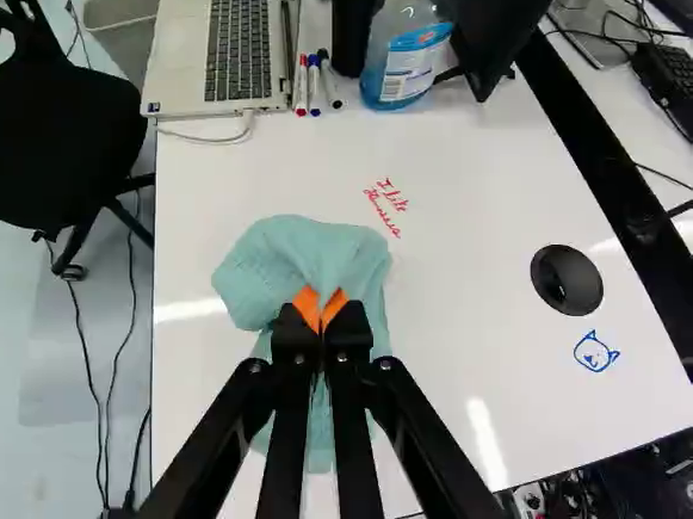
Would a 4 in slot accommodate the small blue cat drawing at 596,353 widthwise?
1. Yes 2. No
1. Yes

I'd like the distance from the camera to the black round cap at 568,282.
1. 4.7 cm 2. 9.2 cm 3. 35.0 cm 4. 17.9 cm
3. 35.0 cm

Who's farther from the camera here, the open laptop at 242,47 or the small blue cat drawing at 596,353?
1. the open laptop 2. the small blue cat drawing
1. the open laptop

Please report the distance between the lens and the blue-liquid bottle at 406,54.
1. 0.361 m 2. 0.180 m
1. 0.361 m

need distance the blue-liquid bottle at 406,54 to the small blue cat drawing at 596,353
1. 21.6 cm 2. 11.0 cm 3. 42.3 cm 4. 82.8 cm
3. 42.3 cm

